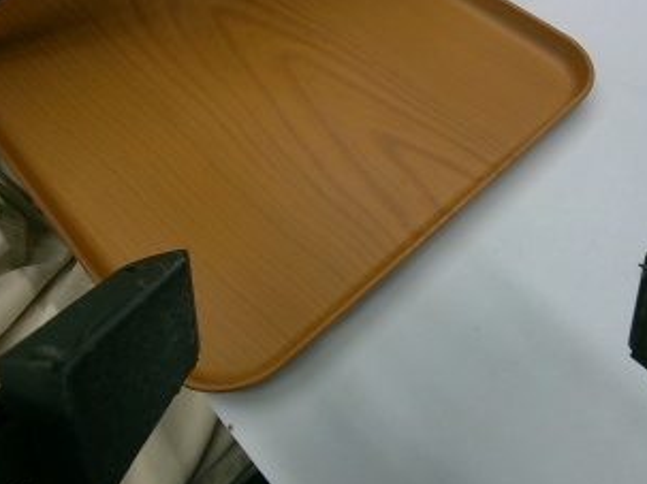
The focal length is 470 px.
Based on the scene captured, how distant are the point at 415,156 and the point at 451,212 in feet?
0.13

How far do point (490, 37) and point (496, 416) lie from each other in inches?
8.40

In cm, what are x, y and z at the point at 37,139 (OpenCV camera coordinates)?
(-14.6, -5.3, 25.3)

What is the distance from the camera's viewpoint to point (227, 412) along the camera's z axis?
0.590ft

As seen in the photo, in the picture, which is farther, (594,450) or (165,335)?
(594,450)

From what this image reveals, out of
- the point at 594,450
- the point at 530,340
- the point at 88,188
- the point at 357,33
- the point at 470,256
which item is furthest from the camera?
the point at 357,33

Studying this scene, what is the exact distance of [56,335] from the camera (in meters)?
0.07

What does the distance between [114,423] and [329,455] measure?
115 millimetres

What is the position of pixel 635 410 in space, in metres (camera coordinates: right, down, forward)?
(0.119, 0.064, 0.165)

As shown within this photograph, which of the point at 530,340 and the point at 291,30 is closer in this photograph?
the point at 530,340

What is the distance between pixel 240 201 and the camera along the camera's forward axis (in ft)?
0.73

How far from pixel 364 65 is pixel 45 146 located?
17.1 centimetres

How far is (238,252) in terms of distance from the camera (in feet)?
0.69

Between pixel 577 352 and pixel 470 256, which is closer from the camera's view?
pixel 577 352

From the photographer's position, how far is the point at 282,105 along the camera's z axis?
24.9cm

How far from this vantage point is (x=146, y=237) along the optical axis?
0.22m

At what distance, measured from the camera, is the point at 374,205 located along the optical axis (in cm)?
21.5

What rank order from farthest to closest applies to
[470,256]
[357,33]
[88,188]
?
[357,33] → [88,188] → [470,256]

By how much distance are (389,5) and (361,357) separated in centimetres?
22.0

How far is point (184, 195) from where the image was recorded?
227 mm

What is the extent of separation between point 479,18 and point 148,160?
208mm

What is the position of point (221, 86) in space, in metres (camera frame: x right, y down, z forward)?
(-0.055, -0.085, 0.260)

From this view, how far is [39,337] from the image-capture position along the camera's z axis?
0.07 metres
